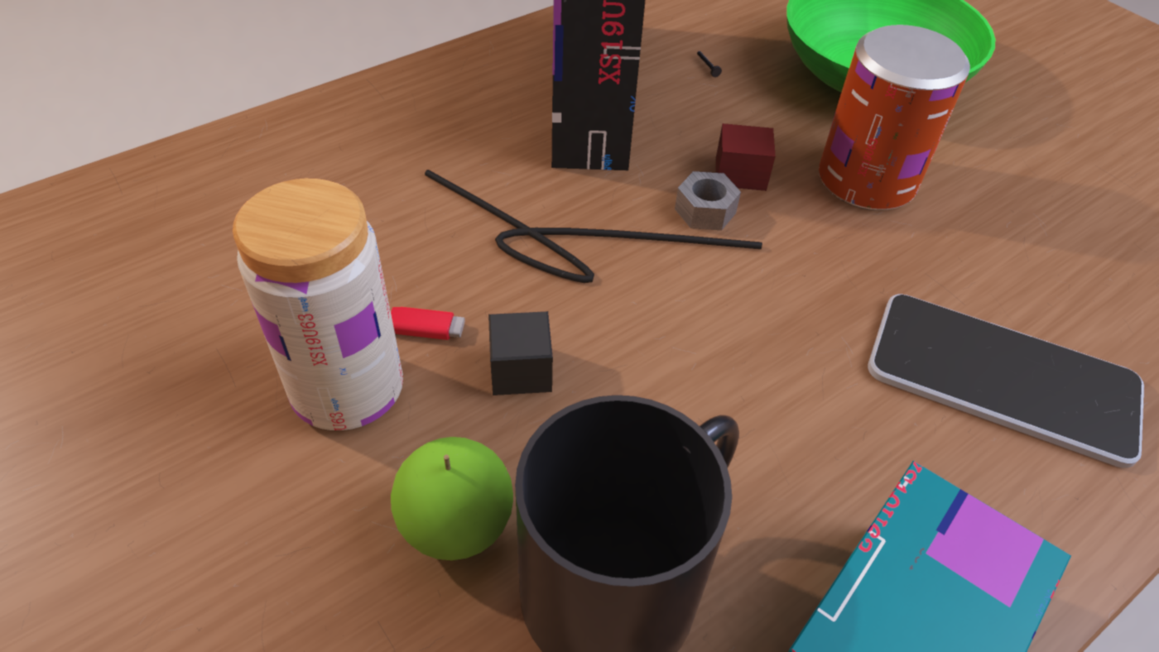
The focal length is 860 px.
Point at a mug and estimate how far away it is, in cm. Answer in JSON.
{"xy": [620, 522], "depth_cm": 45.1}
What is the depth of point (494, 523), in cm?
41.3
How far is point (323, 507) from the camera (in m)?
0.46
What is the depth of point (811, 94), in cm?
72.2
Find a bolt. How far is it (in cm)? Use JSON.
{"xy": [714, 69], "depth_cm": 72.7}
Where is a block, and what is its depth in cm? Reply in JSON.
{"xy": [746, 155], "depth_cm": 61.6}
